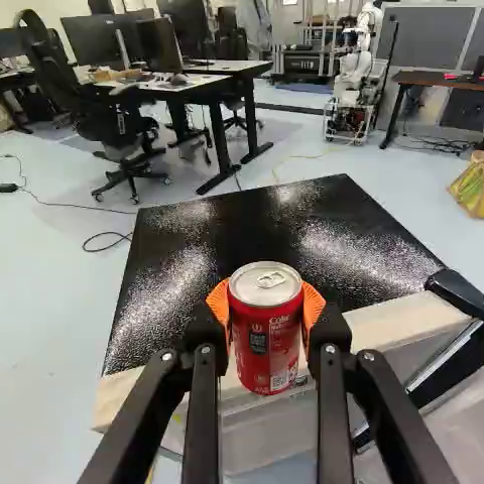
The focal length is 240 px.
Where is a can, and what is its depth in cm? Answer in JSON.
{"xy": [268, 352], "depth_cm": 17.9}
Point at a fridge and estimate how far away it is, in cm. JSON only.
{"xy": [247, 216], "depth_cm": 47.9}
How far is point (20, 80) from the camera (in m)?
3.347
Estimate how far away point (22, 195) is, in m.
2.180
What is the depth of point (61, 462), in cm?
80.0
